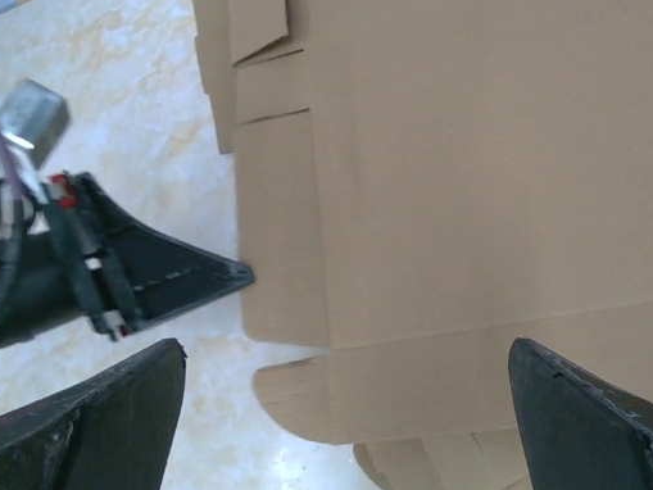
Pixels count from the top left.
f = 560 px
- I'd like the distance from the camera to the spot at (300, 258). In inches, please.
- 16.0 inches.
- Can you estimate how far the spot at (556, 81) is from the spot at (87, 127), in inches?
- 18.1 inches.
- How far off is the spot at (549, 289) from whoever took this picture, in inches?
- 13.0 inches.
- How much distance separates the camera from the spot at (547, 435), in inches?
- 4.5 inches.
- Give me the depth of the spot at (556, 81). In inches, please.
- 14.2 inches.
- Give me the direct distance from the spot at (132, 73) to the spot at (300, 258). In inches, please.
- 12.3 inches.
